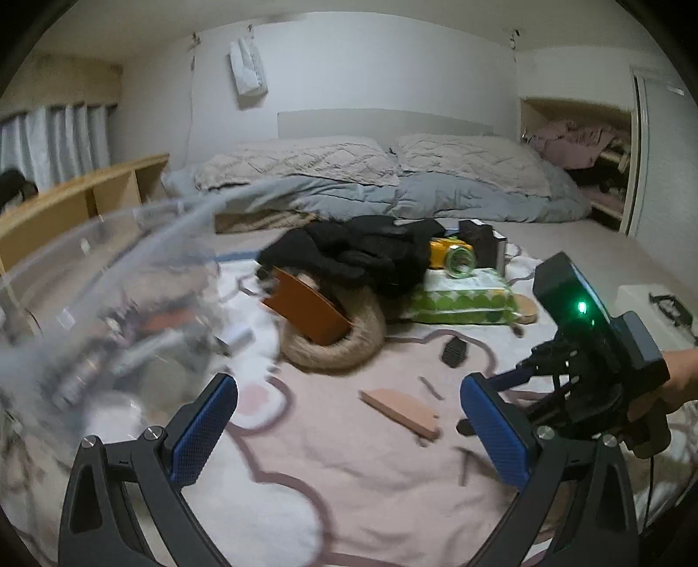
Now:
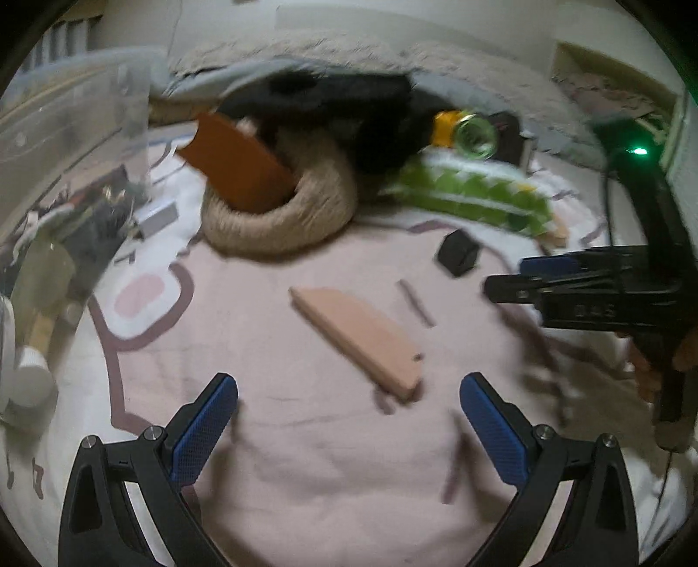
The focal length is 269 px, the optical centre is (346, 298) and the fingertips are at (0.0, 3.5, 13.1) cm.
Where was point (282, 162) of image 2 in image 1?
[340, 310]
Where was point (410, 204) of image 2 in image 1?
[420, 322]
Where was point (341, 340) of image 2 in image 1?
[393, 415]
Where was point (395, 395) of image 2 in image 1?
[426, 438]
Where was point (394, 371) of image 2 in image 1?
[424, 425]
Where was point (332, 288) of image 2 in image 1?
[384, 388]
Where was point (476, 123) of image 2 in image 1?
[460, 252]
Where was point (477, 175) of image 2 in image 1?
[463, 292]
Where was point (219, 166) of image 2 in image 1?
[299, 315]
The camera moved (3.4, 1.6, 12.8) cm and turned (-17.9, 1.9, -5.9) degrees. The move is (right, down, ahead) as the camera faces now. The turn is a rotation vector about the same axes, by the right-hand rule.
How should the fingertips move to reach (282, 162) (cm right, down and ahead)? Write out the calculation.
Match in image 1: (340, 310)
Lens distortion: too large to triangulate
Depth by eye ≈ 17.5 cm
Right of the camera ≈ -4.6 cm
Down from the camera ≈ -10.0 cm
From the fingertips = (right, down, depth) − fingertips = (-4.6, -10.0, 17.5) − (0.0, 3.5, 13.1) = (-4.6, -13.5, 4.4) cm
Would closing now pinch that exact spot? no
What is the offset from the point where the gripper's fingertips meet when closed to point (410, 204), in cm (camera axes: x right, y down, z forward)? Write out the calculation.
Match in image 1: (420, 322)
Lens distortion: too large to triangulate
Depth by eye ≈ 23.4 cm
Right of the camera ≈ 6.0 cm
Down from the camera ≈ -8.8 cm
From the fingertips = (right, down, depth) − fingertips = (6.0, -8.8, 23.4) − (0.0, 3.5, 13.1) = (6.0, -12.3, 10.3) cm
Would closing now pinch that exact spot? no
